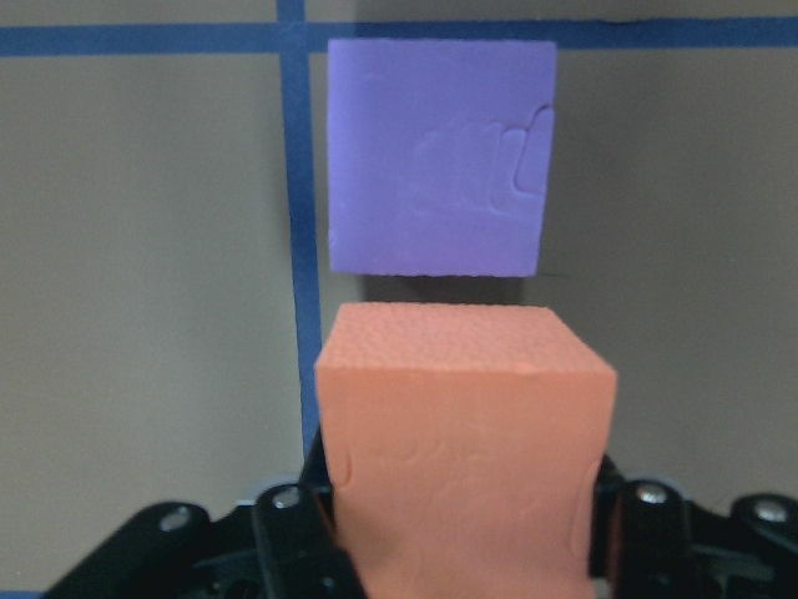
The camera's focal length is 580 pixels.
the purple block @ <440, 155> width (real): 5.7 cm
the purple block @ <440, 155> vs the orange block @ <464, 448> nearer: the orange block
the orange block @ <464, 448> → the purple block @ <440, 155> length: 7.4 cm
